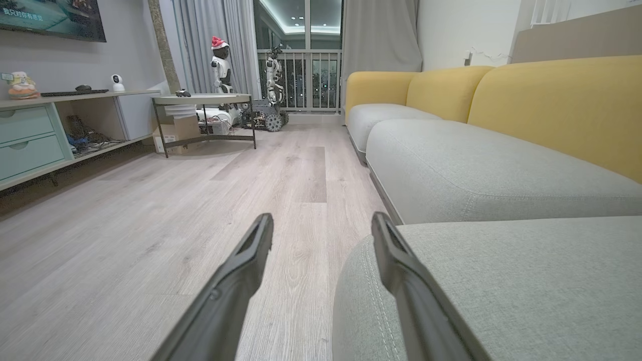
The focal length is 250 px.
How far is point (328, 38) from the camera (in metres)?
3.442

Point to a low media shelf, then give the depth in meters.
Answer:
[50, 135], 1.267 meters

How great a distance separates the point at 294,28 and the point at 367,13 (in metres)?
1.019

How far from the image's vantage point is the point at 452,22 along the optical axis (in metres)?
2.267

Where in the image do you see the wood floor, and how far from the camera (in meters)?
(226,200), 1.284 meters

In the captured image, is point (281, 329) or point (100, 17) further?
point (100, 17)

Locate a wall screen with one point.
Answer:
(50, 17)

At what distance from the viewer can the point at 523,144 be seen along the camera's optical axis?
2.874ft

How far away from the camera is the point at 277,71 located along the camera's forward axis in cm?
299.3

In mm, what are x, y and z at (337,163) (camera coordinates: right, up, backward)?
(127, 126, -1847)

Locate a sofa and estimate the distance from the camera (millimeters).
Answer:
(491, 166), 671 millimeters

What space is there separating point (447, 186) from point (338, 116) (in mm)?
3032

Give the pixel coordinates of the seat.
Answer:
(502, 280)

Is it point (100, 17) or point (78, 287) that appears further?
point (100, 17)

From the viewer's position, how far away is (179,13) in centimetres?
287.3

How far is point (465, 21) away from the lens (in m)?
2.057

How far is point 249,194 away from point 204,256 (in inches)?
20.22

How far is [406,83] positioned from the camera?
2.542 m

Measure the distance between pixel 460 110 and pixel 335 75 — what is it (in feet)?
7.660

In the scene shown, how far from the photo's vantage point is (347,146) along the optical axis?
2314mm

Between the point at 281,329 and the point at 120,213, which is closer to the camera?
the point at 281,329

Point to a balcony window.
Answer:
[301, 74]

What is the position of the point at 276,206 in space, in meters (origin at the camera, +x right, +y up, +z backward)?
(-0.213, -0.126, -1.217)
